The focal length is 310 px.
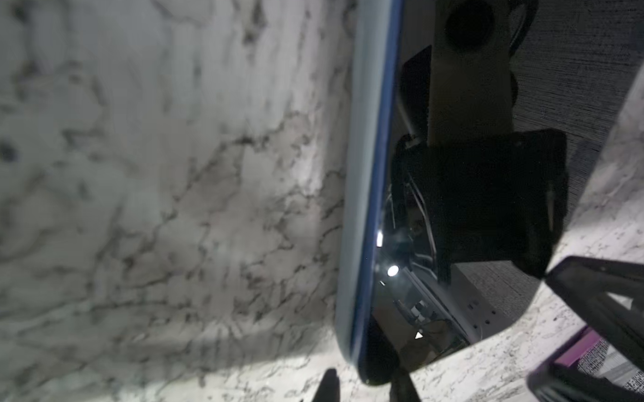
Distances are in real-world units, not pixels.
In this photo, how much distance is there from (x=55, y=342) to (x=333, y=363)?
7.5 cm

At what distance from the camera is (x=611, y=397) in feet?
0.209

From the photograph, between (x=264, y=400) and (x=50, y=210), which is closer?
(x=50, y=210)

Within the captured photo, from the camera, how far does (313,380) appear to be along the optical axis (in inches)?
4.30

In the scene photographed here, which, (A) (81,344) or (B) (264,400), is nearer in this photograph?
(A) (81,344)

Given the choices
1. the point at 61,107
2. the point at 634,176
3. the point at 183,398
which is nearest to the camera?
the point at 61,107

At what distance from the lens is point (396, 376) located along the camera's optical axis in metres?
0.080

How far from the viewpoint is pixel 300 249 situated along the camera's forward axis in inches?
3.07

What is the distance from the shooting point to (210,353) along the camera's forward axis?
0.278ft

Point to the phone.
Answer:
(377,214)

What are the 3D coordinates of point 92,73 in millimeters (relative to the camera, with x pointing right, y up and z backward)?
(-32, 17, -49)

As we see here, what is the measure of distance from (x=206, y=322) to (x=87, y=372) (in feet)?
0.083

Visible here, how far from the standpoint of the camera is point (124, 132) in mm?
54

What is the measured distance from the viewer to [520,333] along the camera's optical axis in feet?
0.539

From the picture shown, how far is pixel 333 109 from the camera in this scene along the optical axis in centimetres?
6.2

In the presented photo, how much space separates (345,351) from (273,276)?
0.094 ft

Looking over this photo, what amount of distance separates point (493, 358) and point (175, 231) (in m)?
0.184

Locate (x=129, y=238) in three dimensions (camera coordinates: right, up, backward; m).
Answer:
(-0.035, -0.007, -0.062)
